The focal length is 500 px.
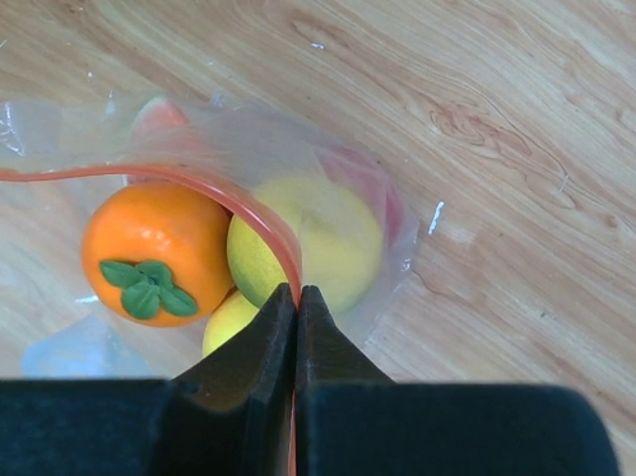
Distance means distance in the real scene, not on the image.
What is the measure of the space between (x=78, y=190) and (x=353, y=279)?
0.754ft

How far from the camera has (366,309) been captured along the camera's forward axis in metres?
0.359

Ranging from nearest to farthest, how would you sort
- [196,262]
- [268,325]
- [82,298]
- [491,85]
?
[268,325]
[196,262]
[82,298]
[491,85]

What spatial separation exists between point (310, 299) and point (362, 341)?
23.9 cm

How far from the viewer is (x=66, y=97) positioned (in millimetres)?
359

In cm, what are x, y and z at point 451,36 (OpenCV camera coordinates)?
(10.2, -15.4, 37.5)

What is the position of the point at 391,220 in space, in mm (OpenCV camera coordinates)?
(54, -13, 362)

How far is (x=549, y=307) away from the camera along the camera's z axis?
366mm

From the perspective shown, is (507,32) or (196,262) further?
(507,32)

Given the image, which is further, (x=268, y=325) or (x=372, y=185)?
(x=372, y=185)

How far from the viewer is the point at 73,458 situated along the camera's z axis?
3.0 centimetres

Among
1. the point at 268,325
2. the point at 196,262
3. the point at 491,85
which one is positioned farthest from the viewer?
the point at 491,85

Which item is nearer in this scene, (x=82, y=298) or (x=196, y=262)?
(x=196, y=262)

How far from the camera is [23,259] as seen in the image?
0.350m

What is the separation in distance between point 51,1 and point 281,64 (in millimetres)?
176

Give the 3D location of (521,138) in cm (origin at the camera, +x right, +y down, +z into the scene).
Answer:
(15.4, -7.6, 37.2)

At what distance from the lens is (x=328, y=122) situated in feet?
1.202

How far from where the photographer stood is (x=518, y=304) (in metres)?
0.365

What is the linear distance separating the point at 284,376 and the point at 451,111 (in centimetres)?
33.1

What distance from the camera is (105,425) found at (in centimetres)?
3.2

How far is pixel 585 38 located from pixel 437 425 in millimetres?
435

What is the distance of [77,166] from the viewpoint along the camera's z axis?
351 mm

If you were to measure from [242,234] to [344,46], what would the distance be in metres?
0.213
